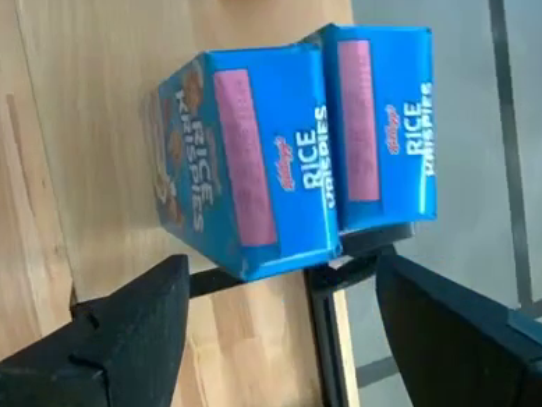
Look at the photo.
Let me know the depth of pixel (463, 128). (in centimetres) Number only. 164.5
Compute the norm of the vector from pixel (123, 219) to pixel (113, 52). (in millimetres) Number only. 90
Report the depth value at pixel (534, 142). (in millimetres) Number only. 1788
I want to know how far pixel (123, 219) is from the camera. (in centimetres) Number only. 24.3
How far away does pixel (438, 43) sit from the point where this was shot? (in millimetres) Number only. 1579
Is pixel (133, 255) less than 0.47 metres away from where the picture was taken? Yes.
